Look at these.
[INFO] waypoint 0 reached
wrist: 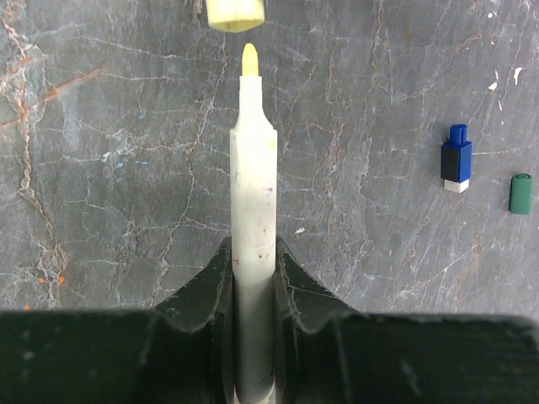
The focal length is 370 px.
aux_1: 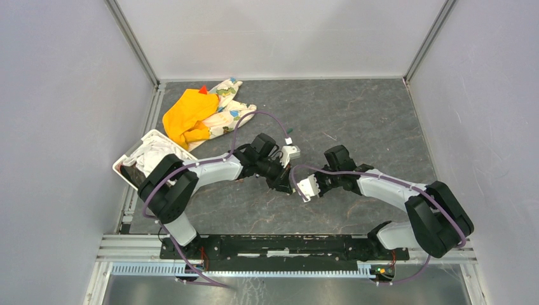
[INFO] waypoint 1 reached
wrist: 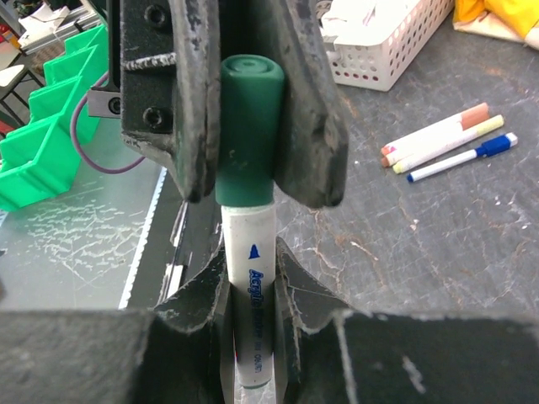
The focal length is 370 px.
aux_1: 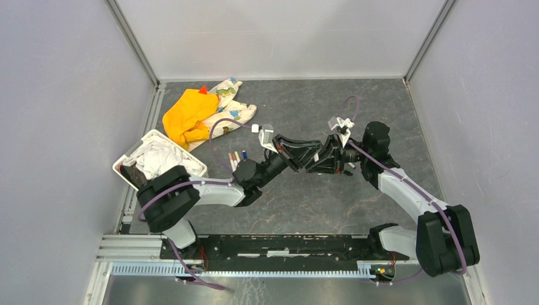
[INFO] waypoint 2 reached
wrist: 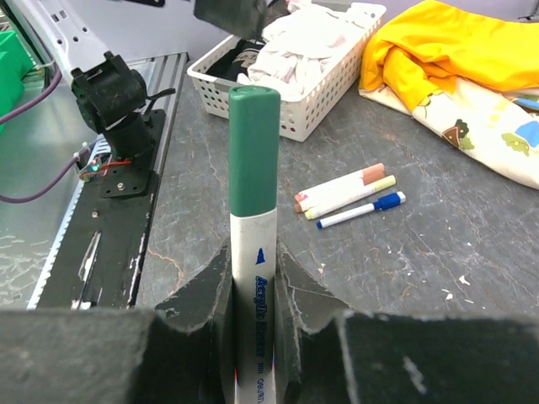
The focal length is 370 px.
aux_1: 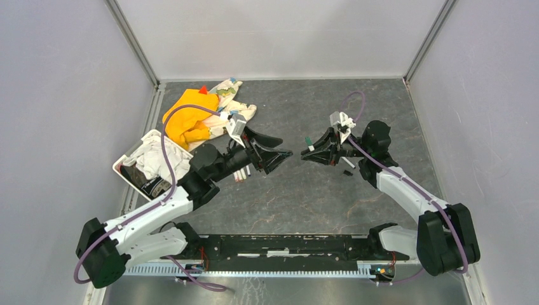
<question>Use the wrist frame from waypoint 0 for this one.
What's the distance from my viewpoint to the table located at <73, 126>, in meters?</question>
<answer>Depth: 0.119 meters.</answer>
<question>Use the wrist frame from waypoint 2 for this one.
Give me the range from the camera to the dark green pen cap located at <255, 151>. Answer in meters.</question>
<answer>Roughly 0.084 meters from the viewpoint.</answer>
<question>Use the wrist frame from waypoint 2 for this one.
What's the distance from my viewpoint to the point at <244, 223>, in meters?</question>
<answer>Close to 0.093 meters.</answer>
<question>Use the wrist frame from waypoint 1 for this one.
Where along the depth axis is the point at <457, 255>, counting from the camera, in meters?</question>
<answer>Roughly 0.332 meters from the viewpoint.</answer>
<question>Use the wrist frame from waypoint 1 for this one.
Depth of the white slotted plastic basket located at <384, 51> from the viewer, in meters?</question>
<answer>0.435 meters or so.</answer>
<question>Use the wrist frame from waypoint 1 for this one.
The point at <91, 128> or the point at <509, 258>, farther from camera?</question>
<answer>Farther: the point at <91, 128></answer>
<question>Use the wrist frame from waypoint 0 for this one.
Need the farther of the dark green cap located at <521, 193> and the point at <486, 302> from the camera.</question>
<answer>The point at <486, 302> is the more distant one.</answer>
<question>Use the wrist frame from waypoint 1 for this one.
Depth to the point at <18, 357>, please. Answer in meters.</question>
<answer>0.031 meters, roughly.</answer>
